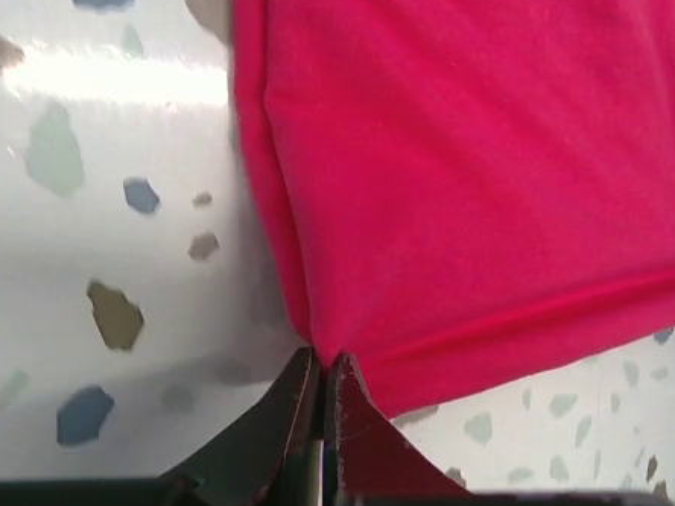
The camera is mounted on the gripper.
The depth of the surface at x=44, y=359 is 5.6 inches.
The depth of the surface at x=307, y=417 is 3.9 inches.
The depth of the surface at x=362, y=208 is 6.7 inches.
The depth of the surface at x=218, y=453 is 3.3 inches.
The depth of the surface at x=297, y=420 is 3.8 inches.
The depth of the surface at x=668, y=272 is 9.4 inches.
